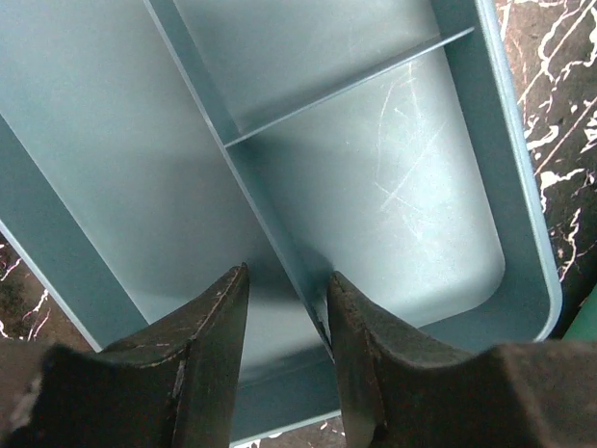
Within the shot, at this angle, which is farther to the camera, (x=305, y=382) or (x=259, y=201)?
(x=305, y=382)

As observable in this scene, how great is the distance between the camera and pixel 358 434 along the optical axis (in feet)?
0.263

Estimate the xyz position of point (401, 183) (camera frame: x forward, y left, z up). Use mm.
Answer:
(138, -37, 15)

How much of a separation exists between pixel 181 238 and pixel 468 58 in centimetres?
11.6

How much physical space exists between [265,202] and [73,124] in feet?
0.240

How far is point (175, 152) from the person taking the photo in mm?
135

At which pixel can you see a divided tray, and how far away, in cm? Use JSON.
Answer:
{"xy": [423, 188], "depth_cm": 13.9}

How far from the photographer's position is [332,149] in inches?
5.31

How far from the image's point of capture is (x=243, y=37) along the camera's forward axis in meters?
0.121

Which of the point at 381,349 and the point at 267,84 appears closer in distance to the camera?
the point at 381,349

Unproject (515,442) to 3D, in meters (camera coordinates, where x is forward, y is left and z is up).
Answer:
(0.031, -0.018, -0.018)

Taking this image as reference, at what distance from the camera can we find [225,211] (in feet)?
0.469

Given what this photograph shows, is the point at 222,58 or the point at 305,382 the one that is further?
the point at 305,382

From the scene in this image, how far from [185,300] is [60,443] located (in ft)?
0.407

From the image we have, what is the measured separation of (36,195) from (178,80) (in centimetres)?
6.6

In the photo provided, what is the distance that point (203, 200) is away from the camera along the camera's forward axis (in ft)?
0.463

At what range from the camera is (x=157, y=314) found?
15.9 cm

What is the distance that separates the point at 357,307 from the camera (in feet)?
0.324
